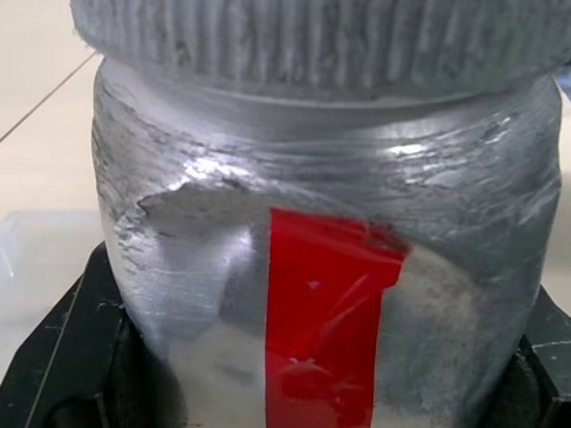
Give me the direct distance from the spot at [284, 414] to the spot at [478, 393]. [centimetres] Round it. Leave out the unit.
2

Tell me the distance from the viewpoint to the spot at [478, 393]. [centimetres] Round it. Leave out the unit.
6

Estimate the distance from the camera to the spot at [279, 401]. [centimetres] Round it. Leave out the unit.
6

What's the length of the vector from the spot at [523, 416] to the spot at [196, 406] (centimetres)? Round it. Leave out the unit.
4

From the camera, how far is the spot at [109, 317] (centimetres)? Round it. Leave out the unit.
6

